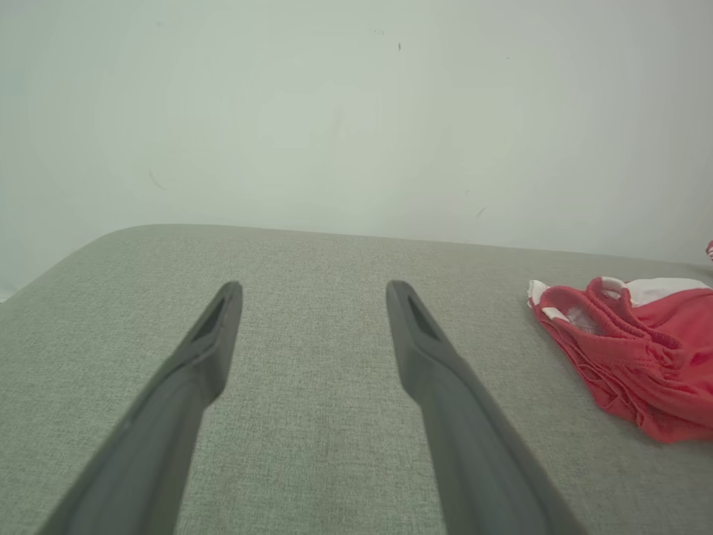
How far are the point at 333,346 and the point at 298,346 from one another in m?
0.03

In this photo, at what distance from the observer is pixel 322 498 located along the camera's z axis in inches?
7.34

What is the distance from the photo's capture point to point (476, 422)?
6.7 centimetres

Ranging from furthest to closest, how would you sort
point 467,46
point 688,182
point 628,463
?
point 688,182
point 467,46
point 628,463

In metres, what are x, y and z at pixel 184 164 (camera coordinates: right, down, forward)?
(-0.300, -0.181, 0.599)

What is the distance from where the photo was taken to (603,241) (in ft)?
2.36

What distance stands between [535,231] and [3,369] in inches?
30.35

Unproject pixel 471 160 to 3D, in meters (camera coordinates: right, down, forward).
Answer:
(0.193, -0.179, 0.638)

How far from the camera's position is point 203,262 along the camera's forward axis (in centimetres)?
38.0

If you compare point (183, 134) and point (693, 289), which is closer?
point (693, 289)

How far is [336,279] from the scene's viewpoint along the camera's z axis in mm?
367

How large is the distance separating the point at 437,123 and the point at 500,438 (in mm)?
613

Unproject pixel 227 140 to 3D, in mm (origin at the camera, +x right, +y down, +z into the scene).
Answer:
(-217, -216, 590)

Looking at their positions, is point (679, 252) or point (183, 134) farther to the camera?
point (679, 252)

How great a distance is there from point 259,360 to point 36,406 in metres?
0.15

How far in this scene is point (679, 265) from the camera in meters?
0.54

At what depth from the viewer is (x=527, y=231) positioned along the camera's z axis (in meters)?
0.70

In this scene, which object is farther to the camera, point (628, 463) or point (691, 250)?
point (691, 250)

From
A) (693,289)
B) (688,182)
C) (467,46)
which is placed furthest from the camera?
(688,182)

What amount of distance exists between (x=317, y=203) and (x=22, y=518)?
56.4 cm

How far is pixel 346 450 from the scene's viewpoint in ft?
0.69

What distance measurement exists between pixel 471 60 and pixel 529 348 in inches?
18.45

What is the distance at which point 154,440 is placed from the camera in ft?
0.19
